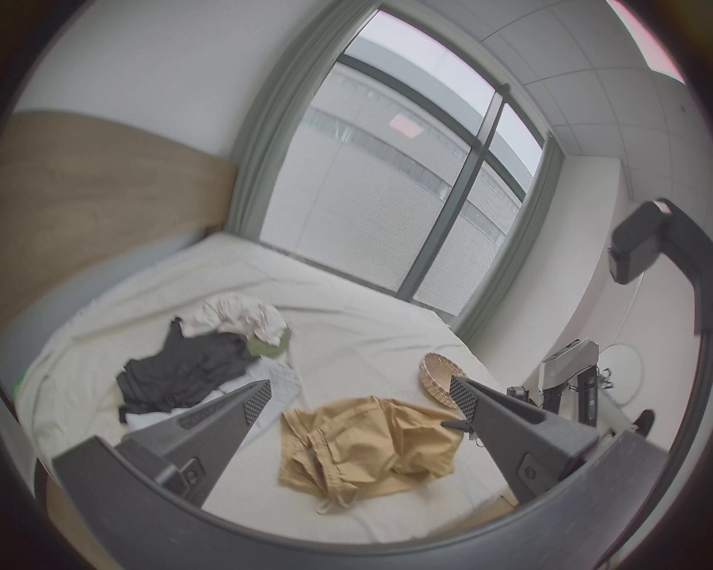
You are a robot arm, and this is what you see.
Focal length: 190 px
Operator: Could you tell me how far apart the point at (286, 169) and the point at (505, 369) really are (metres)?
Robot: About 2.66m apart.
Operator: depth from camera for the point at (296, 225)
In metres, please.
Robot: It's about 1.37m away.
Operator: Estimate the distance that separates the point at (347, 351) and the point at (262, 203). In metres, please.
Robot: That's roughly 1.09m.
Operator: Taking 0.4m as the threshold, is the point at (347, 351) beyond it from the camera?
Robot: yes
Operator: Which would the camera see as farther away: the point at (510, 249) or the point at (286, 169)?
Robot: It would be the point at (510, 249).
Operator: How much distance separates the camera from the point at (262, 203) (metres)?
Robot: Its depth is about 1.15m.
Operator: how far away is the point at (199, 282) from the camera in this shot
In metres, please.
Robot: Somewhere near 0.60m.
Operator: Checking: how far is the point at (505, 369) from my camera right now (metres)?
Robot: Around 1.56m.
